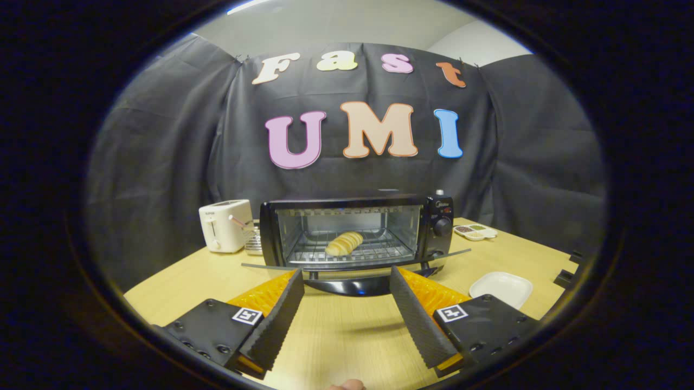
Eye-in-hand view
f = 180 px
(1) How far is pixel (333, 104) located from pixel (469, 286)?
A: 146.6 cm
B: 91.1 cm
Solution: B
(2) How far is pixel (255, 218) located from pixel (397, 98)?
A: 98.2 cm
B: 51.3 cm
C: 26.8 cm
D: 188.1 cm
Solution: A
(3) How far is pixel (263, 317) located from pixel (257, 163)?
A: 39.1 cm
B: 85.3 cm
Solution: B
(4) In this picture, how far from the camera is pixel (272, 223)?
A: 13.5 cm
B: 95.6 cm
C: 49.7 cm
D: 25.9 cm
Solution: D
(5) Is pixel (469, 286) in front of pixel (333, 104), as seen from the camera?
A: No
B: Yes
Solution: B
(6) How far back from the lens is pixel (263, 317)?
A: 13.6 cm
B: 6.3 cm
Solution: B
